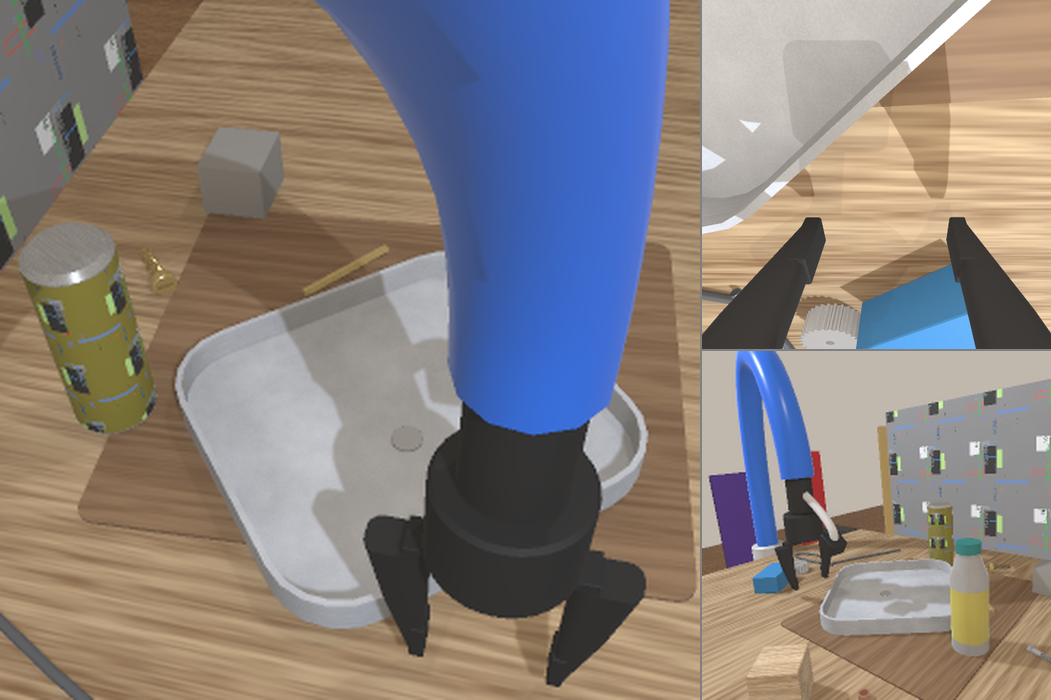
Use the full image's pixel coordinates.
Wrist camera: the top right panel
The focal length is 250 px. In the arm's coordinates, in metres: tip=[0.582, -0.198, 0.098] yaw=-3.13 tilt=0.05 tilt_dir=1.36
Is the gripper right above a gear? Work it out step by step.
Gear: pixel (831, 327)
Where the gripper would land: (887, 204)
Gap right in the picture ≈ -0.043 m
Gap up in the picture ≈ -0.104 m
Picture right, in the arm's axes = (cos(yaw), sin(yaw)) = (cos(-3.13), sin(-3.13)) = (-1.000, -0.012)
Picture up, in the arm's axes = (-sin(yaw), cos(yaw)) = (0.012, -1.000)
Move = gap right × picture right + gap up × picture up = -0.043 × (-1.000, -0.012) + (-0.104) × (0.012, -1.000) = (0.042, 0.105) m
Target = tip + move = (0.582, -0.198) + (0.042, 0.105) = (0.624, -0.093) m
Length of the move = √(0.042² + 0.105²) = 0.113 m
Lined up (within 0.02 m)? 0.113 ≥ 0.02, so no
